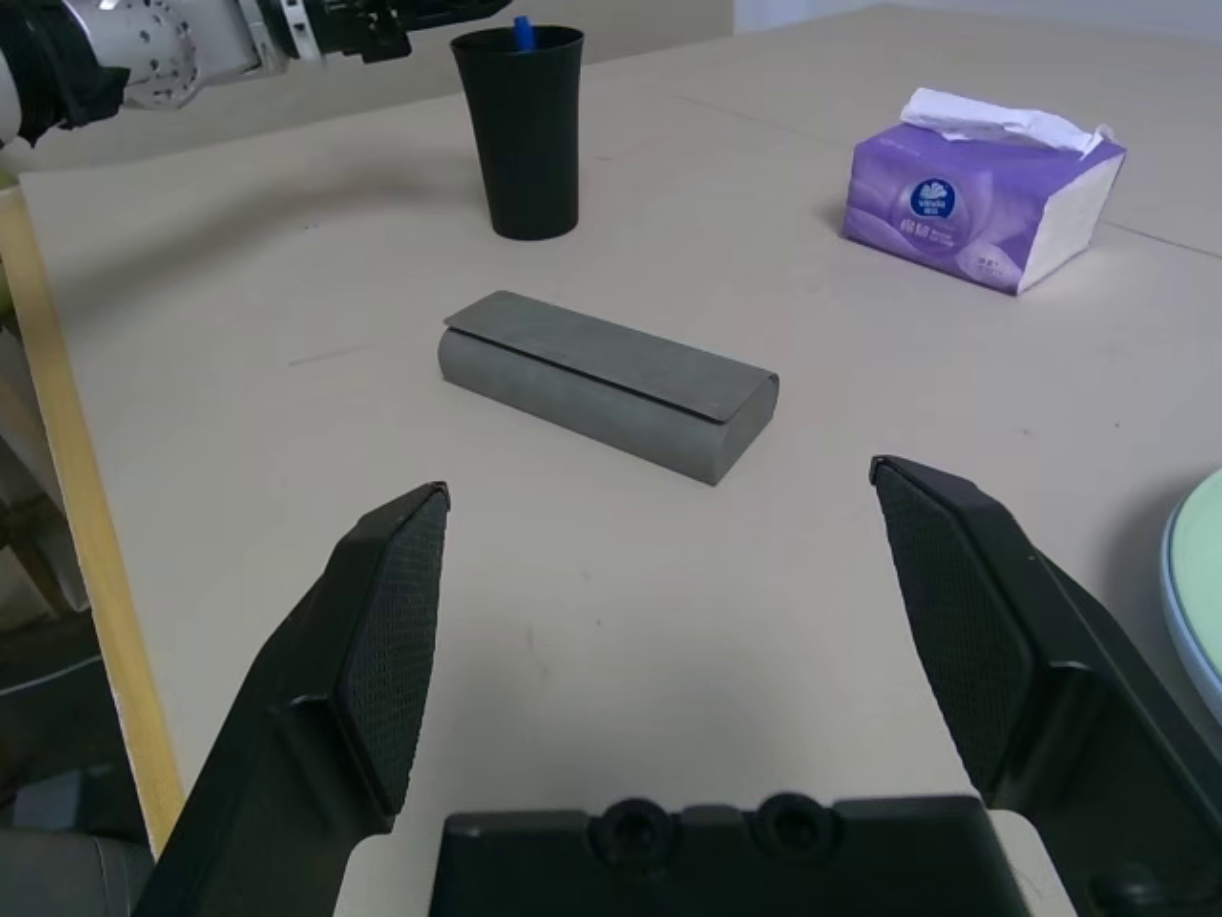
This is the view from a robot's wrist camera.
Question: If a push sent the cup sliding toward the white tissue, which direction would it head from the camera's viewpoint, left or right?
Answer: Right.

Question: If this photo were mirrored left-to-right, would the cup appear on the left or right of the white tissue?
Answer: Right.

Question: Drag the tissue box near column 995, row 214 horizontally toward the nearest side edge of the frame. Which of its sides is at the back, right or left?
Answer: Left.

